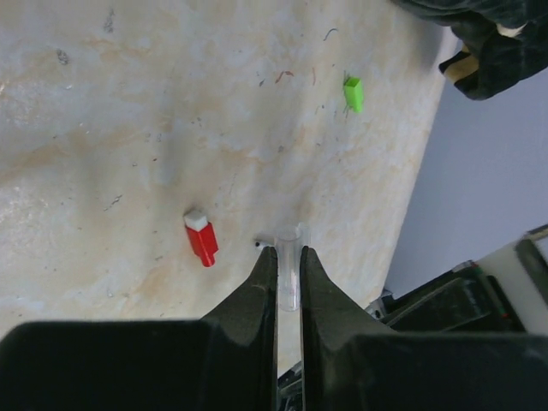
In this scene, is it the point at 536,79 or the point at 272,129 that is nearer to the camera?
the point at 272,129

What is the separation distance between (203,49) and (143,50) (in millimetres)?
37

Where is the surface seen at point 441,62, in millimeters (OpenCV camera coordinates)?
(261, -224, 563)

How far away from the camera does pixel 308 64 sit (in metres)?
0.283

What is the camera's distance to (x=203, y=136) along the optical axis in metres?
0.220

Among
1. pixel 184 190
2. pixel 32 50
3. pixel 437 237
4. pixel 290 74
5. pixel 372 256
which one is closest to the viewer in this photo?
pixel 32 50

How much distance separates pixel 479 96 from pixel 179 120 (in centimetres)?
40.1

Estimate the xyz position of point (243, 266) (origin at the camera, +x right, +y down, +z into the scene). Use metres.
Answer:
(-0.024, 0.049, 0.297)

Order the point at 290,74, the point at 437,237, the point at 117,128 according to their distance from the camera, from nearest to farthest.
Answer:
the point at 117,128 < the point at 290,74 < the point at 437,237

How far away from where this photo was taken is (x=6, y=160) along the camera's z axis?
144mm

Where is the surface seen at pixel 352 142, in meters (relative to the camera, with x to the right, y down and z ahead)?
(0.084, -0.067, 0.392)

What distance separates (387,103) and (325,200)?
0.152 m

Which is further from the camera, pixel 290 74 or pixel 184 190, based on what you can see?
pixel 290 74

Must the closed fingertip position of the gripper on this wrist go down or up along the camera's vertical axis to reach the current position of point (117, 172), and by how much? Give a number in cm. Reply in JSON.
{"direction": "up", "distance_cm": 3.5}

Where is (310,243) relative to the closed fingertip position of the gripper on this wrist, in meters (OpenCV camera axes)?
(0.032, 0.020, 0.234)

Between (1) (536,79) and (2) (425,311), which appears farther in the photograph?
(1) (536,79)

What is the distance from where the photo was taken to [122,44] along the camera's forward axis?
6.49 inches

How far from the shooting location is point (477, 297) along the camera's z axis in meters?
0.182

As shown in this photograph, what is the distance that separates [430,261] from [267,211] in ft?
1.796

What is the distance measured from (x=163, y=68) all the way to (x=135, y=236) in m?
0.089

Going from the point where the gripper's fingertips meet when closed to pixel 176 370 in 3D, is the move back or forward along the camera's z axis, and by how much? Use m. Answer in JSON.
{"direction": "back", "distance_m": 0.117}

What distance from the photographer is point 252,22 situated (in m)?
0.222

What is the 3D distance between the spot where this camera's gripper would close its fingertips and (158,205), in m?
0.095

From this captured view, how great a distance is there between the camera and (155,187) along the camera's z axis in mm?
204

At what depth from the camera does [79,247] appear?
0.179 metres

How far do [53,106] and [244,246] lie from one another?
6.68 inches

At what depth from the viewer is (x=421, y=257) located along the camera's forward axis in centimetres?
73.9
